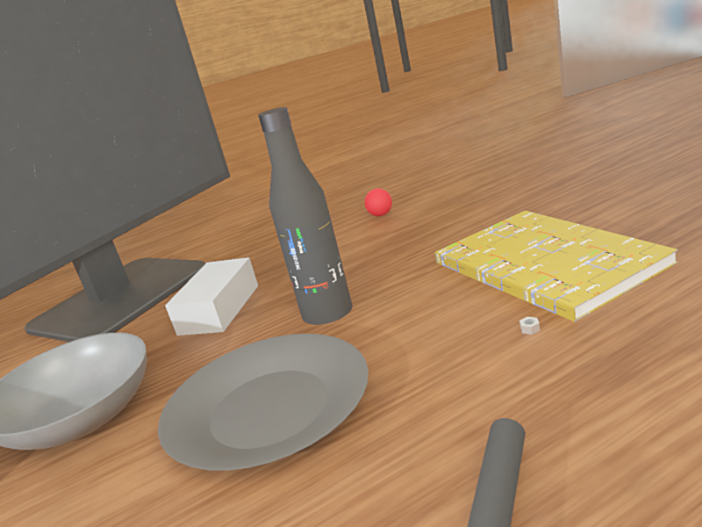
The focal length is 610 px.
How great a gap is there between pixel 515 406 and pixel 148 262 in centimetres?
66.9

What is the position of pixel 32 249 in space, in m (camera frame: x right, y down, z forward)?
(-0.397, -0.017, 0.764)

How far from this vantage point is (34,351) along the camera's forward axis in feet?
2.555

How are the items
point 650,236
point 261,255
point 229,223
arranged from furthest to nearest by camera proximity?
1. point 229,223
2. point 261,255
3. point 650,236

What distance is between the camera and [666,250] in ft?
2.039

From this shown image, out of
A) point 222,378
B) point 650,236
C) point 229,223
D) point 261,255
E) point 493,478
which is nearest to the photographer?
point 493,478

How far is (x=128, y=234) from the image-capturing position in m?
1.172

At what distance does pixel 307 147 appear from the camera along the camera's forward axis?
4.986 feet

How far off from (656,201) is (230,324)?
55.1 cm

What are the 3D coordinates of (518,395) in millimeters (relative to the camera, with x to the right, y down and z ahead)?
(135, 106, 493)

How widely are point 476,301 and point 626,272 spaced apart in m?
0.149

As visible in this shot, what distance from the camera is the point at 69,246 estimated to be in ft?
2.640

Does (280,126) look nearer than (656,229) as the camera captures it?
Yes

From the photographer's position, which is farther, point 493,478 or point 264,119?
point 264,119

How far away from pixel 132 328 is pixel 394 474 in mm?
459

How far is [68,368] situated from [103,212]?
26.1 cm

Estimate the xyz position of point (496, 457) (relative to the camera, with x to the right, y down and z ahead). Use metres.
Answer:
(0.096, 0.127, 0.403)

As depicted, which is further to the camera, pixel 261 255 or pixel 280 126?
pixel 261 255

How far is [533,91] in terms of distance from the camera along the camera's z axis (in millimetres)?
1517

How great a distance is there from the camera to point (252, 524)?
432 mm

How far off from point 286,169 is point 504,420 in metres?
0.325

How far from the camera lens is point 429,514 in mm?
405

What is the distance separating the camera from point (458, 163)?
110.6cm
